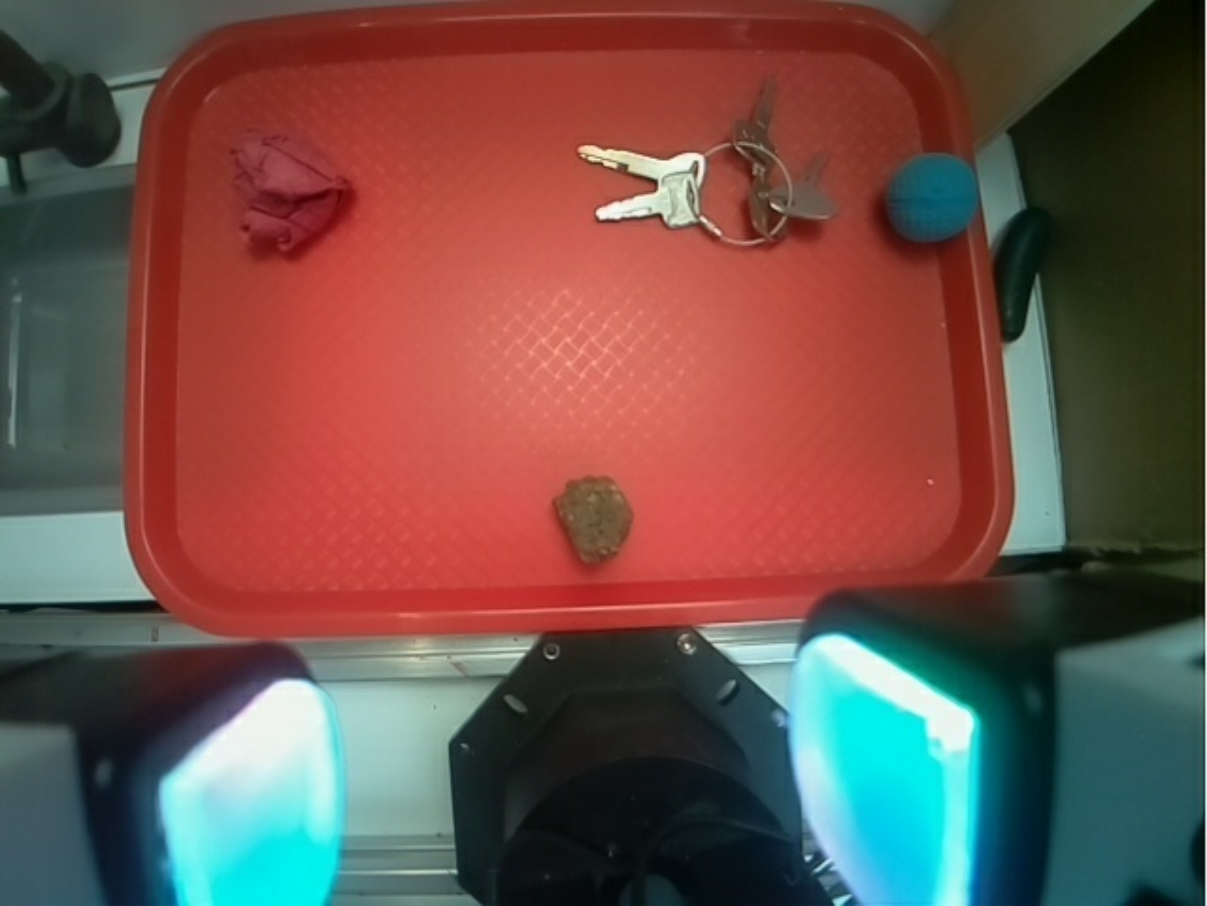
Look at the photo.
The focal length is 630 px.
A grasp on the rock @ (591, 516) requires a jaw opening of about 32 mm.
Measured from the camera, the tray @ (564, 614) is 274 mm away.
